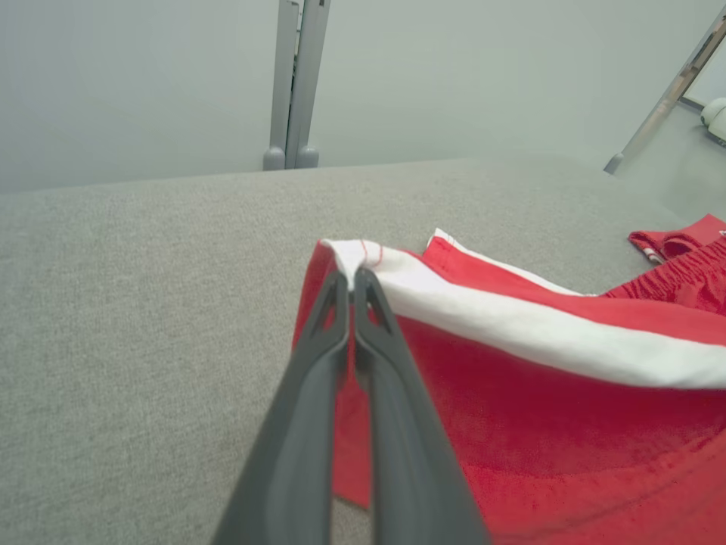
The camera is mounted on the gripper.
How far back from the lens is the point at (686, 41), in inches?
Depth: 34.2 inches.

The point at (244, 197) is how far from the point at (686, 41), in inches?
About 44.9 inches.

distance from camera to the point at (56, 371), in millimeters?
Approximately 171 millimeters.

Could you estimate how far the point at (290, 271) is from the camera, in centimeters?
Close to 25.7 centimeters.

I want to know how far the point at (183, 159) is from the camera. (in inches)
It's 22.5 inches away.

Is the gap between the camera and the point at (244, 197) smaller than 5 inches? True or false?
False

